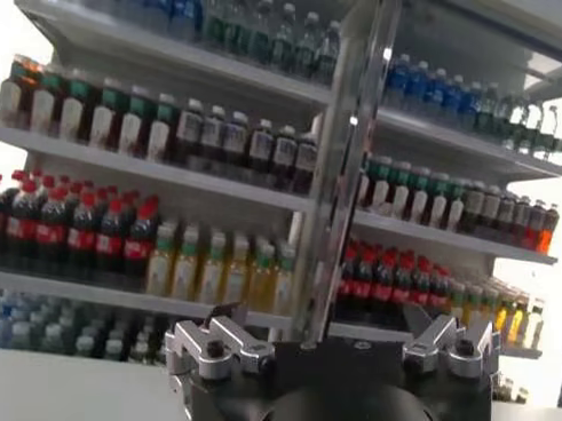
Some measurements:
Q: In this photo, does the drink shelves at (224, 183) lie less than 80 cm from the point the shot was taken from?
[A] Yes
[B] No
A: [B]
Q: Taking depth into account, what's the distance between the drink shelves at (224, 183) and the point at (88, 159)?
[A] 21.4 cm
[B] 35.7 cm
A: [B]
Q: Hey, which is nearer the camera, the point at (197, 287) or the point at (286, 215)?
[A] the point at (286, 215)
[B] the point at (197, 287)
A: [B]
